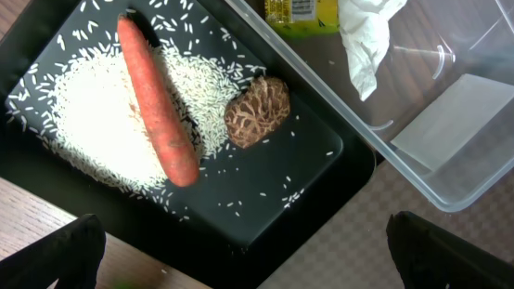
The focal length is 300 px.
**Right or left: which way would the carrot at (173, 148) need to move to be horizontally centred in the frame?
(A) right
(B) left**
(A) right

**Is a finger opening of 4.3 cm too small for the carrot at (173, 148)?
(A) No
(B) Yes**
(A) No

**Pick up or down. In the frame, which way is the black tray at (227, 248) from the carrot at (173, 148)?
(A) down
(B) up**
(A) down

